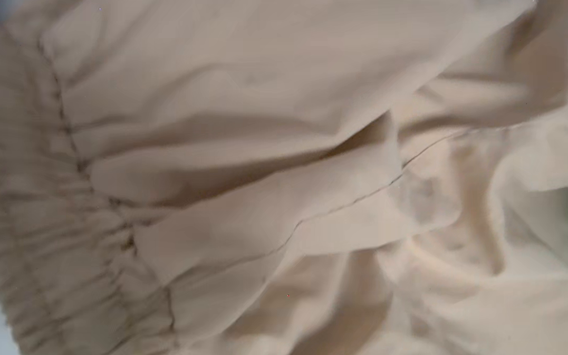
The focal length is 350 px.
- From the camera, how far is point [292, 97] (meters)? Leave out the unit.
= 0.198
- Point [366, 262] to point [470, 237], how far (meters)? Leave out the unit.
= 0.078
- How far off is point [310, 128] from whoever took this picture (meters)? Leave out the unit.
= 0.195
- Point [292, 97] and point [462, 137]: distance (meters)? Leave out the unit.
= 0.113
